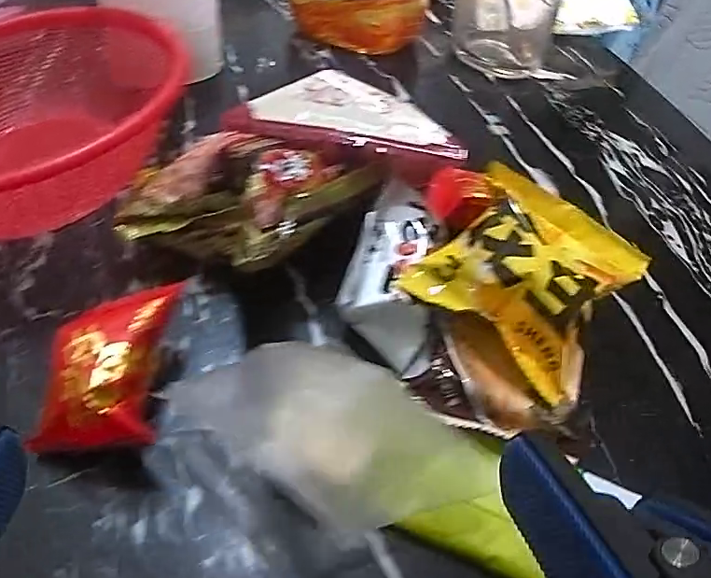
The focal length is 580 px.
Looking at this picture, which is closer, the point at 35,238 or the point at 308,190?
the point at 308,190

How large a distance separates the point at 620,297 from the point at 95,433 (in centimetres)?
23.9

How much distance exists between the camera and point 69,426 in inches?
6.49

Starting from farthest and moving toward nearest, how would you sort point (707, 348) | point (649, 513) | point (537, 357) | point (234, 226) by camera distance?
point (707, 348) → point (234, 226) → point (537, 357) → point (649, 513)

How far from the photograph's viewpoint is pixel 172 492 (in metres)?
0.178

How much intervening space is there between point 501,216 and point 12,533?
0.671 feet

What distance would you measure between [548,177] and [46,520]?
302mm

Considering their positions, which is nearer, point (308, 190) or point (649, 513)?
point (649, 513)

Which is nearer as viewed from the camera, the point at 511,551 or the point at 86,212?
the point at 511,551

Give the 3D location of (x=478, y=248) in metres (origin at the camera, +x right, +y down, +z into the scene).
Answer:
(0.044, -0.014, 0.201)

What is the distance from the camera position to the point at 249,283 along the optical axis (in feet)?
0.792

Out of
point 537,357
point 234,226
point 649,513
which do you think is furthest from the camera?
point 234,226

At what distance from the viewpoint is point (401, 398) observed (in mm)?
194

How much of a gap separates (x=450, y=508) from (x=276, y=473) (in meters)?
0.060

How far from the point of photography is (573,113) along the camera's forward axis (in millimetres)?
373

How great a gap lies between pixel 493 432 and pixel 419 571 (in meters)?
0.053

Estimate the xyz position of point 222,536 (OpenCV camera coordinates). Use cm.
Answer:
(-4.1, 8.1, 17.2)

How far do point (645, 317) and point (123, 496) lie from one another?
242 millimetres

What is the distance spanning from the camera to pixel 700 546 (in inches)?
2.85

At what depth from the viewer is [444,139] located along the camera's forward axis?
0.715 ft

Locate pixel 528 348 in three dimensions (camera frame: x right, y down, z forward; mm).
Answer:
(62, 21, 198)

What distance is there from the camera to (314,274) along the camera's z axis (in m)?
0.249

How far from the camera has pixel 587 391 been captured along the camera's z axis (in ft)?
0.743
